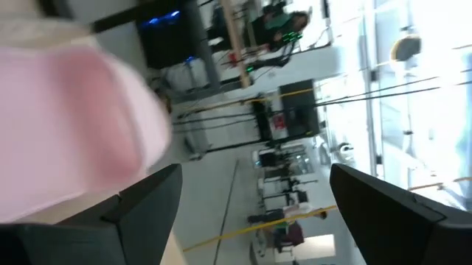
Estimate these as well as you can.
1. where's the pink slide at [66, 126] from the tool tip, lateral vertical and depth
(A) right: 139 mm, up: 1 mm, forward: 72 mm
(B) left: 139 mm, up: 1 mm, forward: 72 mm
(B) left: 139 mm, up: 1 mm, forward: 72 mm
